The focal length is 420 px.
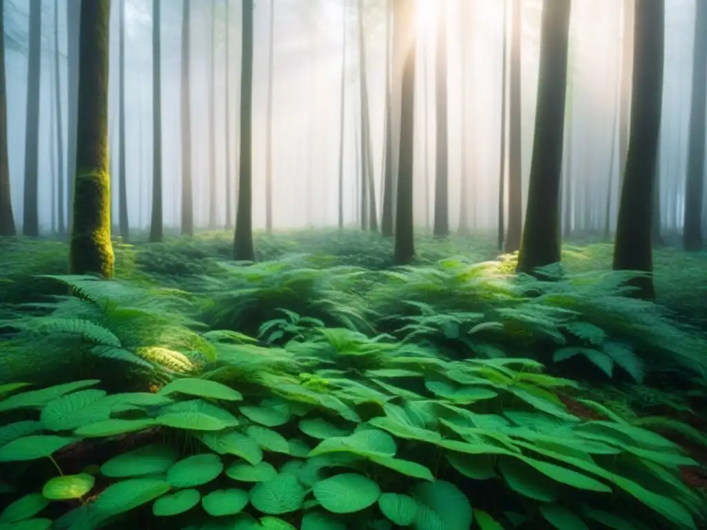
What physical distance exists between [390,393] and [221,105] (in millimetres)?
43565

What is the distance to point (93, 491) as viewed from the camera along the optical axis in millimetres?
2158

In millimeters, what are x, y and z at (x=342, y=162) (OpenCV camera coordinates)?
(-756, -6806, 27625)

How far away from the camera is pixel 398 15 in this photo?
452 inches

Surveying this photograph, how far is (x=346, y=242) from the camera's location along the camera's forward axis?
53.1ft

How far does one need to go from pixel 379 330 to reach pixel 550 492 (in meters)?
3.95

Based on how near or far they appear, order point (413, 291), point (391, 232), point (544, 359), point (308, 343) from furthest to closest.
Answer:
1. point (391, 232)
2. point (413, 291)
3. point (544, 359)
4. point (308, 343)

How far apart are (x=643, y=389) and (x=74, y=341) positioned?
529 cm

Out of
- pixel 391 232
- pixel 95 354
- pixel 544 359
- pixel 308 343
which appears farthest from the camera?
pixel 391 232

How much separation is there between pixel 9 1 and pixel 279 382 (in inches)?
1142

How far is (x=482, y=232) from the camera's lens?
92.5ft

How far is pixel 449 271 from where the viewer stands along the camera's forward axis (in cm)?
655

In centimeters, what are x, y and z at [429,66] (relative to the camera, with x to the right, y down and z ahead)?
(592, -1553, 3256)

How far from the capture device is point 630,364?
4234 millimetres

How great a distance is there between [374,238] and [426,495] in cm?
1511

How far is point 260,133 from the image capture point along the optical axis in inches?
1996

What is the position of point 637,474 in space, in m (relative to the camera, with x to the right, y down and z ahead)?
(1.66, 1.22, 2.43)

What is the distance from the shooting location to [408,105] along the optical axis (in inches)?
412

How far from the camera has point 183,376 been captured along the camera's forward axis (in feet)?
9.63

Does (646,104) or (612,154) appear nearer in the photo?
(646,104)

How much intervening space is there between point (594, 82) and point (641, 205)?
3151 cm

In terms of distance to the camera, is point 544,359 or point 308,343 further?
point 544,359

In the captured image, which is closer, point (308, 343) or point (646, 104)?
point (308, 343)
